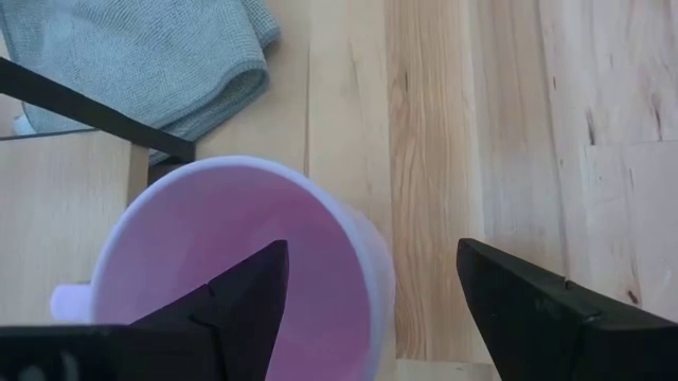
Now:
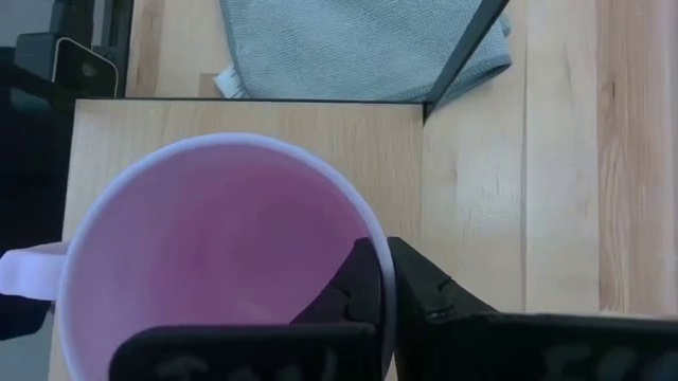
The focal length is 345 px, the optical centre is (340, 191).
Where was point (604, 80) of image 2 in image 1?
[395, 73]
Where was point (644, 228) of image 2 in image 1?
[448, 247]
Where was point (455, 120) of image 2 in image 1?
[235, 137]
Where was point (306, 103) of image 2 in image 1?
[31, 137]
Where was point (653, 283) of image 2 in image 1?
[461, 317]
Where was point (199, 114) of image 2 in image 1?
out of view
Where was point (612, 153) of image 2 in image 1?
[407, 158]
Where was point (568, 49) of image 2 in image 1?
[354, 43]
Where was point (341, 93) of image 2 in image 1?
hidden
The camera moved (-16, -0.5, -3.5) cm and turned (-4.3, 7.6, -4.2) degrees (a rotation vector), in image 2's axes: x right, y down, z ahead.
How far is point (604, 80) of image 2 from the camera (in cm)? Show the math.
In image 1: (395, 73)
Lens distortion: small
Without the rotation = (395, 73) rotated by (4.3, -7.6, 4.2) degrees = (359, 48)
Shift in x = 359 − 604 = -245 px
Pixels from centre = 359 − 340 = 19 px
Depth = (focal length × move right − pixels from centre × move ahead) / shift = (345 × (-16) − 19 × (-3.5)) / (-245) = (-5520 − (-66.5)) / (-245) = -5453.5 / (-245) = 22.3 cm
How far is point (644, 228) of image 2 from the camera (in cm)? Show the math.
In image 1: (448, 247)
Lens distortion: small
Without the rotation = (448, 247) rotated by (4.3, -7.6, 4.2) degrees = (395, 225)
Shift in x = 395 − 644 = -249 px
Pixels from centre = 395 − 340 = 55 px
Depth = (focal length × move right − pixels from centre × move ahead) / shift = (345 × (-16) − 55 × (-3.5)) / (-249) = (-5520 − (-192.5)) / (-249) = -5327.5 / (-249) = 21.4 cm
